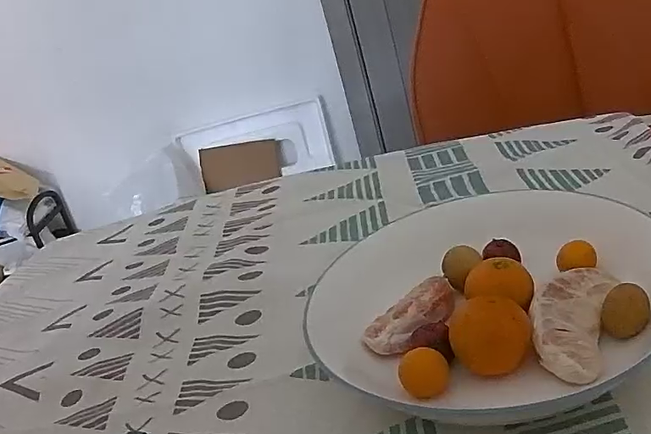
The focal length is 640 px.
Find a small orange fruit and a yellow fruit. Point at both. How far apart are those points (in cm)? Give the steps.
Small orange fruit: at (492, 329), depth ~ 29.5 cm
Yellow fruit: at (425, 371), depth ~ 29.8 cm
Difference across the image ~ 3.7 cm
Depth difference = 29.8 - 29.5 = 0.3 cm
Total distance = sqrt(difference across the image**2 + depth difference**2) = sqrt(3.7**2 + 0.3**2) = 3.7 cm
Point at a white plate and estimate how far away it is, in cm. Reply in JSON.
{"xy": [637, 249], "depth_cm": 33.3}
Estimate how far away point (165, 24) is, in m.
1.674
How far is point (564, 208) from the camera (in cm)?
38.3
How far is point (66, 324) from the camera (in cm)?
48.3
